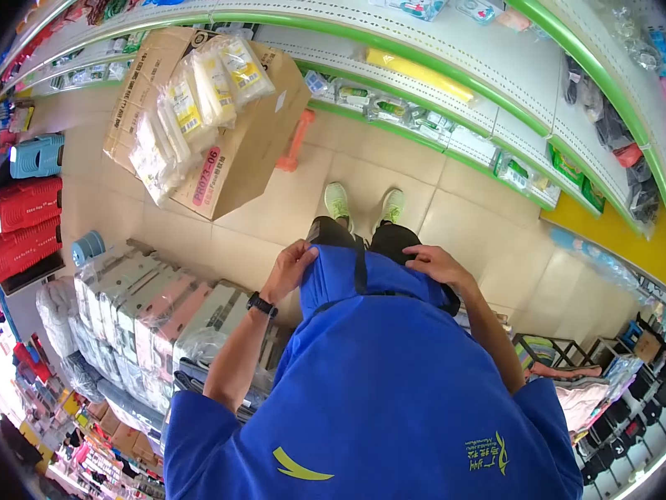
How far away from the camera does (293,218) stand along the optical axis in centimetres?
151.5

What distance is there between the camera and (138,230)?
1.575 m

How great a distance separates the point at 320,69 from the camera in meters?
0.725

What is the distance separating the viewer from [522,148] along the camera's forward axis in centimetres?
75.1

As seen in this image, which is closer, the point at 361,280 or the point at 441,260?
the point at 361,280

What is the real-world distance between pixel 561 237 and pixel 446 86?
1.476 m

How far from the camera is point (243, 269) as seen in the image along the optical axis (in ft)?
5.124

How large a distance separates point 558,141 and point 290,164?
1.141 meters

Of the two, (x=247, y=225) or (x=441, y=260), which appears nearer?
(x=441, y=260)

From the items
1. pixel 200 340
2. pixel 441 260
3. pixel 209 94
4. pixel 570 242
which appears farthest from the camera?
pixel 570 242

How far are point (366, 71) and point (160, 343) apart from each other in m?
1.502

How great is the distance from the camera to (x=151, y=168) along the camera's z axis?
0.433 metres

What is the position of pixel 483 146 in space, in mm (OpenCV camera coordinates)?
(805, -556, 1126)

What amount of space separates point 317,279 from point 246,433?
330 millimetres

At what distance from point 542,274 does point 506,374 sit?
6.568 feet

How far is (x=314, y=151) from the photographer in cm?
132.9

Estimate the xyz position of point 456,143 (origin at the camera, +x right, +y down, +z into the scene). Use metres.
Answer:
(0.636, -0.554, 1.137)

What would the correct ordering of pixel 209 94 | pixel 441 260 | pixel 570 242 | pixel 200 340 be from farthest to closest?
pixel 570 242
pixel 200 340
pixel 441 260
pixel 209 94

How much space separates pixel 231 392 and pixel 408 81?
975mm

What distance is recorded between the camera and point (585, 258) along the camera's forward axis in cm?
108.0

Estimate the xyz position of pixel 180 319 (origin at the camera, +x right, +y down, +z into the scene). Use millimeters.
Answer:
(-850, 388, 1205)

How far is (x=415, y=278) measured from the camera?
0.487 metres
